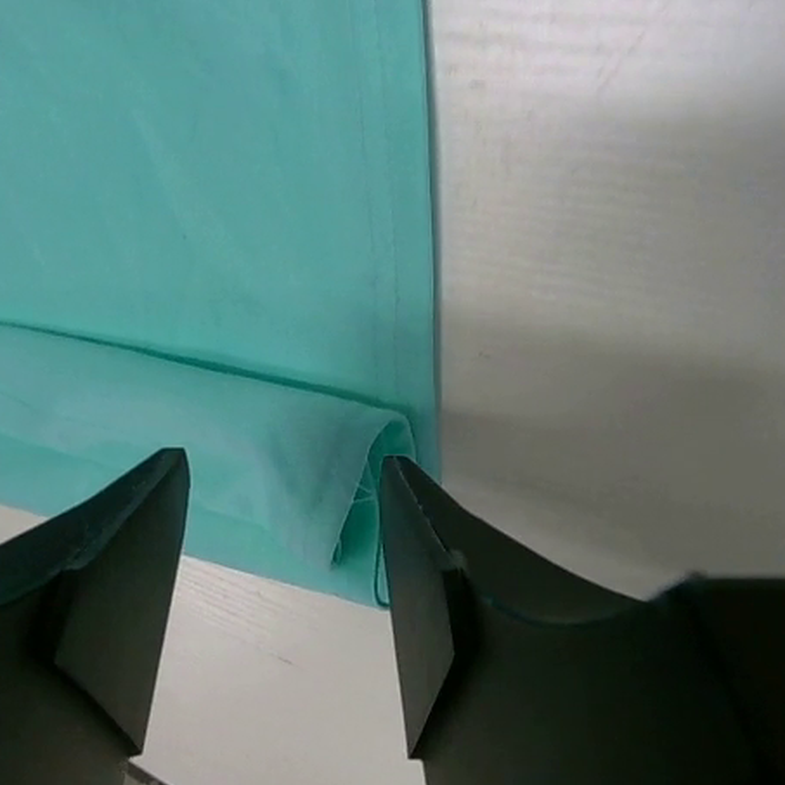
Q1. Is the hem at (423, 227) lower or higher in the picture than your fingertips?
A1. Higher

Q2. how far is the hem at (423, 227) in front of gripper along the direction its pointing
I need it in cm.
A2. 6

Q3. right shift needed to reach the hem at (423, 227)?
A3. Yep

